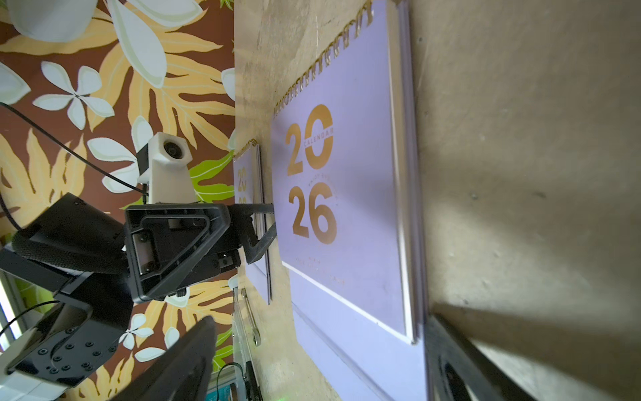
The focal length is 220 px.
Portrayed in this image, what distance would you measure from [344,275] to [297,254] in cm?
6.3

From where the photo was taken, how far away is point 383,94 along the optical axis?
0.316 ft

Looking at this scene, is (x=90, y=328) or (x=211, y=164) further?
(x=211, y=164)

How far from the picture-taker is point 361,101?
10.9cm

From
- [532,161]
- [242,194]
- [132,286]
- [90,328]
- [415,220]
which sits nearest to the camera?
[532,161]

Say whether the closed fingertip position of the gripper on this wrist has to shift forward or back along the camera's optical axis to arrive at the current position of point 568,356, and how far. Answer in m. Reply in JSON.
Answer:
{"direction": "back", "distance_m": 0.034}

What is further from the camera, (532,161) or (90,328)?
(90,328)

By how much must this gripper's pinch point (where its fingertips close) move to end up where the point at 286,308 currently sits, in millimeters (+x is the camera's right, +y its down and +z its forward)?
(-39, 69, 168)

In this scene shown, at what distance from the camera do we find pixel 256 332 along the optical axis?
41.4cm

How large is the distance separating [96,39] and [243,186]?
1.116ft

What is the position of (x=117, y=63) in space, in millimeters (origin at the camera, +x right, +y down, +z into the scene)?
(-354, -224, 395)

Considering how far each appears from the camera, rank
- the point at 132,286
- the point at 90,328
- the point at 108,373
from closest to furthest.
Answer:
the point at 132,286, the point at 90,328, the point at 108,373

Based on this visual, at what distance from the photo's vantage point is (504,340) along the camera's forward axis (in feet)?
0.244

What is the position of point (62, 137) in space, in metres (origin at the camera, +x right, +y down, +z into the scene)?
(-0.447, -0.101, 0.392)

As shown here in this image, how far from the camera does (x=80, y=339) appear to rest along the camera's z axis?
217mm

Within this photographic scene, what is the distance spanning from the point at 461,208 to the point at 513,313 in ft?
0.113

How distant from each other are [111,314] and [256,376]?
1.101 feet

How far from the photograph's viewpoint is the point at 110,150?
428 millimetres

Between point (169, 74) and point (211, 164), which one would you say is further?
point (211, 164)

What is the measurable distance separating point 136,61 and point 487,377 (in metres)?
0.581

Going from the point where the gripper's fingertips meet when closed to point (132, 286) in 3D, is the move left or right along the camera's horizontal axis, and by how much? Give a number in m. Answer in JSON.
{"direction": "left", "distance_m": 0.144}

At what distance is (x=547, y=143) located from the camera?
0.204 feet

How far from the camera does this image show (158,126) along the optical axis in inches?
17.81

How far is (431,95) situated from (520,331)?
0.082 m

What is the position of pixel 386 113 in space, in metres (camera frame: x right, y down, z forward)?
(0.029, -0.034, 0.096)

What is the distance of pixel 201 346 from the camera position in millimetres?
83

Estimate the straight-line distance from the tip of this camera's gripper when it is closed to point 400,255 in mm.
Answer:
45
